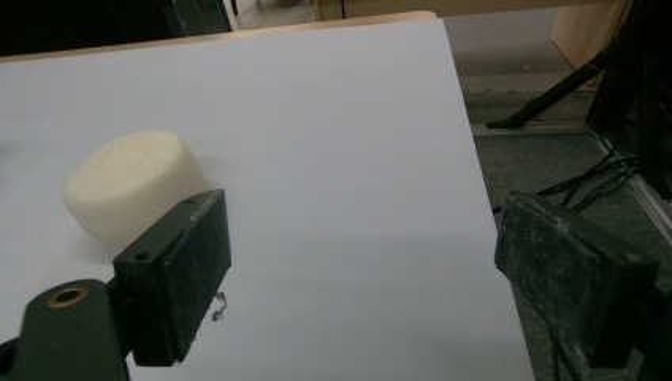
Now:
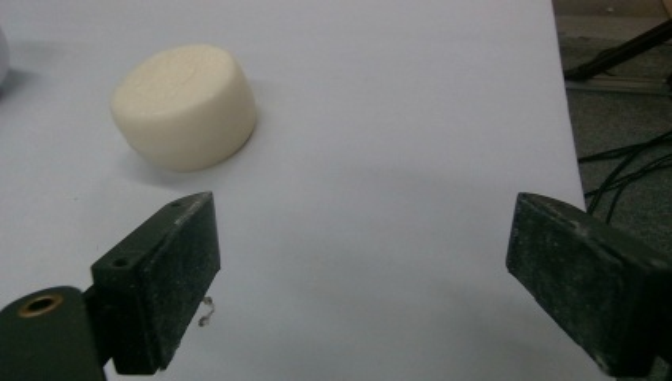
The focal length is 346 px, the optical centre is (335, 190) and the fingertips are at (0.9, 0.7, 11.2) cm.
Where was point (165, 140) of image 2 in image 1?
[116, 218]
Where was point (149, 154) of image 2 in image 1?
[101, 234]
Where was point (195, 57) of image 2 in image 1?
[145, 142]
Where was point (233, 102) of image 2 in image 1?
[182, 177]
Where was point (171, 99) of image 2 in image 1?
[122, 180]
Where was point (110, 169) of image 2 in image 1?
[61, 254]
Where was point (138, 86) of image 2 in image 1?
[90, 172]
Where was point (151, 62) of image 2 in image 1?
[103, 150]
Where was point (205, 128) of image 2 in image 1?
[155, 203]
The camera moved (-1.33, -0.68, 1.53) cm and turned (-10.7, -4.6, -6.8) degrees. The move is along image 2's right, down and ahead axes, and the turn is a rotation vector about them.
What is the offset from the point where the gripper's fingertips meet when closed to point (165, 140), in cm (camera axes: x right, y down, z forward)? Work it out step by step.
Same point in image 1: (116, 218)
Lens distortion: small
Without the rotation = (116, 218) rotated by (10.7, 4.6, 6.8) degrees = (153, 130)
Parallax in x = 153 - 165 = -12 px
Pixels from centre = 153 - 335 = -182 px
Depth = (focal length × move right - pixels from centre × move ahead) / parallax = (346 × (-1.33) - (-182) × 1.53) / (-12) = (-460.18 - (-278.46)) / (-12) = -181.72 / (-12) = 15.1 cm
Right of the camera = (x - centre x) × depth / focal length = (165 - 335) × 15.1 / 346 = -7.4 cm
Down from the camera = (y - centre y) × depth / focal length = (140 - 190) × 15.1 / 346 = -2.2 cm
Offset = (right, down, depth) - fingertips = (-7.4, -2.2, 15.1) - (0.9, 0.7, 11.2) = (-8.3, -2.9, 3.9) cm
If I closed now, would that point be between the fingertips? no
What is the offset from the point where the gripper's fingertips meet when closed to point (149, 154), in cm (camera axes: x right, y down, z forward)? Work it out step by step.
Same point in image 1: (101, 234)
Lens distortion: small
Without the rotation = (101, 234) rotated by (10.7, 4.6, 6.8) degrees = (140, 144)
Parallax in y = 144 - 154 = -10 px
Pixels from centre = 144 - 190 = -46 px
Depth = (focal length × move down - pixels from centre × move ahead) / parallax = (346 × (-0.68) - (-46) × 1.53) / (-10) = (-235.28 - (-70.38)) / (-10) = -164.9 / (-10) = 16.5 cm
Right of the camera = (x - centre x) × depth / focal length = (149 - 335) × 16.5 / 346 = -8.9 cm
Down from the camera = (y - centre y) × depth / focal length = (154 - 190) × 16.5 / 346 = -1.7 cm
Offset = (right, down, depth) - fingertips = (-8.9, -1.7, 16.5) - (0.9, 0.7, 11.2) = (-9.8, -2.4, 5.3) cm
If I closed now, would that point be between the fingertips? no
